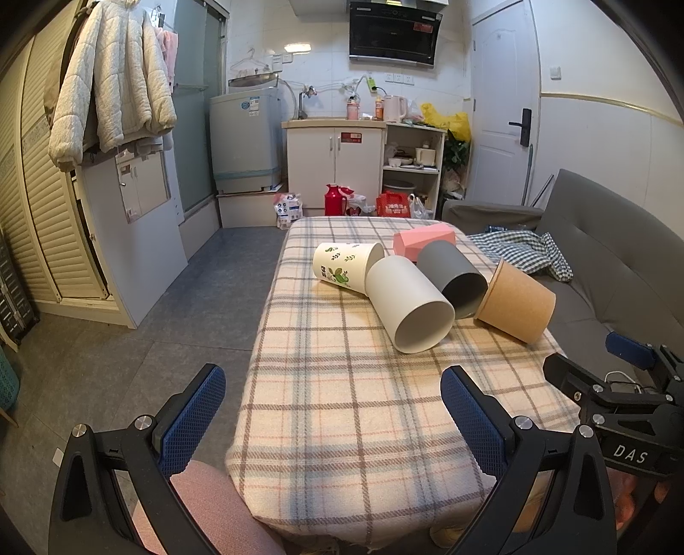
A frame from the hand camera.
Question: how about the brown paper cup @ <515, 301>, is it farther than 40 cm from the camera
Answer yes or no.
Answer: No

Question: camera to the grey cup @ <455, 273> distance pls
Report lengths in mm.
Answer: The grey cup @ <455, 273> sits about 282 mm away.

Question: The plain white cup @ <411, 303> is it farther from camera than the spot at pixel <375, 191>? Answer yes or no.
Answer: No

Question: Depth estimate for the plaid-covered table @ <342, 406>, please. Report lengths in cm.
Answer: It's about 21.9 cm away.

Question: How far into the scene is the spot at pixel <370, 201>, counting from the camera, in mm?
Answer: Close to 1936 mm.

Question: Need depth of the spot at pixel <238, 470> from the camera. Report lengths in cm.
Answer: I'd say 16.3 cm.

